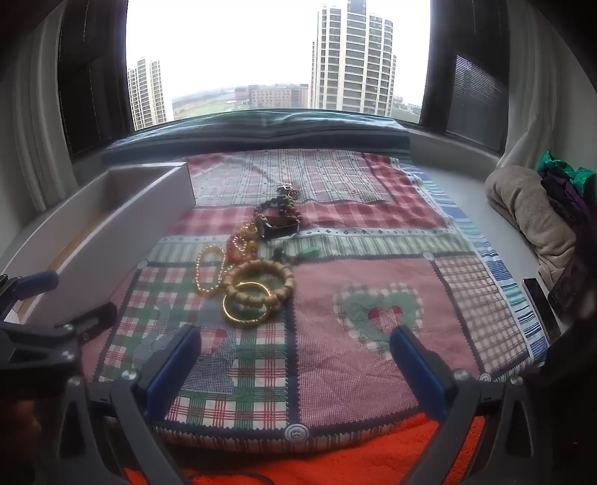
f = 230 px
Q: Okay, how far behind the point at (x=360, y=334) does the point at (x=385, y=247) sit (millimetres)?
A: 113
Q: Straight-line distance, the point at (x=238, y=274) to the point at (x=385, y=247) (millimetres)?
A: 241
Q: Which sits in front relative to the camera, the point at (x=349, y=250) or the point at (x=238, y=274)?
A: point at (x=238, y=274)
Q: Say the depth of the point at (x=224, y=449). Report lengths in millimetres.
A: 157
Q: Can you measure the point at (x=313, y=234) to the point at (x=360, y=334) (millimetres)?
A: 188
Q: How much distance separates the camera from the point at (x=207, y=262) (millimetres)?
A: 336
